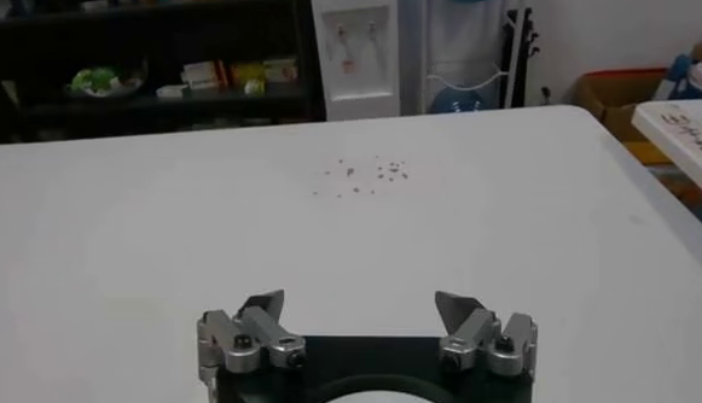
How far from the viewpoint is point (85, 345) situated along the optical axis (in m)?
0.33

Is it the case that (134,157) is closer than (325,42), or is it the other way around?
(134,157)

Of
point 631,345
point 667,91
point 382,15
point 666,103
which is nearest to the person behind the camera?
point 631,345

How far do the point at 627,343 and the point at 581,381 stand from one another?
0.05m

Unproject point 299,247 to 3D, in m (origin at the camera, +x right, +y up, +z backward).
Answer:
(-0.053, -0.048, -0.407)

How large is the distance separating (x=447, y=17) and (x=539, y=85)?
535mm

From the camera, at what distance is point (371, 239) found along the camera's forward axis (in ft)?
1.33

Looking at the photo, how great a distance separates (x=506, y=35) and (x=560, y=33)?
0.861 feet

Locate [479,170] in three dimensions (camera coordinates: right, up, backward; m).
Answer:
(0.154, 0.037, -0.486)

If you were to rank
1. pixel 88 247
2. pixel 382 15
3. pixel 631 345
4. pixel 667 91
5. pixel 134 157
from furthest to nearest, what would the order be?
pixel 667 91
pixel 382 15
pixel 134 157
pixel 88 247
pixel 631 345

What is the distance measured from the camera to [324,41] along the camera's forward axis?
1.45 metres

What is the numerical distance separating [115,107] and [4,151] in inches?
47.40

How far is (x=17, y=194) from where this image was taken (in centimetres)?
55.0

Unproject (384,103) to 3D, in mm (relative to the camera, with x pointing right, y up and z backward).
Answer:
(131, 384, -1573)

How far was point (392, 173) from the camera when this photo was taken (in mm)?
503

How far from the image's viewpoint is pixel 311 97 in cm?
168.8

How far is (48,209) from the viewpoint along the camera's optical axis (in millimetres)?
513

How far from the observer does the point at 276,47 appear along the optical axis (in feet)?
5.93

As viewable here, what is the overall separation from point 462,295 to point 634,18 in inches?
74.91

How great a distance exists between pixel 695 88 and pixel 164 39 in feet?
7.07

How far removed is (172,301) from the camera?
1.196ft

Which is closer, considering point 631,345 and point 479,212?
point 631,345

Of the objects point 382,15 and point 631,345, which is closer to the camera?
point 631,345
